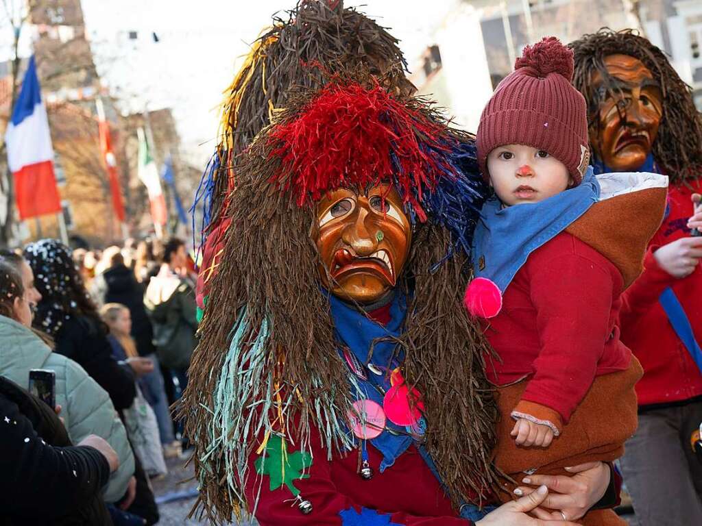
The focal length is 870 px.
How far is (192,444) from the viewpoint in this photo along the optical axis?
6.97 ft

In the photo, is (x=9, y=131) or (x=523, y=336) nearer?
(x=523, y=336)

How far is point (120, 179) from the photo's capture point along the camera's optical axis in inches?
1374

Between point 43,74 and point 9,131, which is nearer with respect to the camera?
point 9,131

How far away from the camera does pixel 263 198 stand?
2039mm

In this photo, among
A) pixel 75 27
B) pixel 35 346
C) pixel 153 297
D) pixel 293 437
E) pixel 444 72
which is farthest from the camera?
pixel 75 27

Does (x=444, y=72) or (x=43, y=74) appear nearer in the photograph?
(x=444, y=72)

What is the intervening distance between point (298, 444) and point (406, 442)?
0.88 feet

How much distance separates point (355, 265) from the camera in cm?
204

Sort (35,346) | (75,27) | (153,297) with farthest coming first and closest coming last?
(75,27), (153,297), (35,346)

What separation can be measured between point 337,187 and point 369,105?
205 mm

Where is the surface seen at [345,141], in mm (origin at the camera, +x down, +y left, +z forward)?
(-279, 12, 1993)

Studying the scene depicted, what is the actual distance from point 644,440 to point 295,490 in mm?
1726

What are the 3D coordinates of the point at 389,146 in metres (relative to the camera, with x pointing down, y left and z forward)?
(-0.27, -0.09, 2.04)

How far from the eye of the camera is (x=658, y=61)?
11.0 feet

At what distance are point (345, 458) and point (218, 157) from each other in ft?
3.19

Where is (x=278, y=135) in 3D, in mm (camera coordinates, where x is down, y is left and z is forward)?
(-299, 169, 2031)

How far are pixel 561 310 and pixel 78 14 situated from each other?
1623 cm

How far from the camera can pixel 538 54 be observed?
2.28 meters

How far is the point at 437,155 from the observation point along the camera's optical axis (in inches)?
82.6

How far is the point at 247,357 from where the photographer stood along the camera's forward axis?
2018 millimetres

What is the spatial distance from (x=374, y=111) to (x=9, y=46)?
43.7ft

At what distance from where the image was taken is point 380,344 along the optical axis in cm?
212
